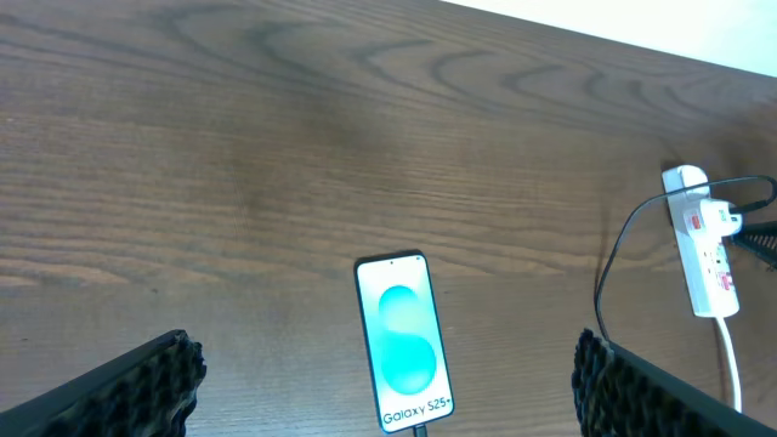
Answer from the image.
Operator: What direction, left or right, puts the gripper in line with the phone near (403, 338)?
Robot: right
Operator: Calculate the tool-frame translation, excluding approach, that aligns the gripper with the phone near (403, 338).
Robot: 1.2 centimeters right, 19.5 centimeters down.
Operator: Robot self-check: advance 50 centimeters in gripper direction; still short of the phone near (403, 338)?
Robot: Nope.
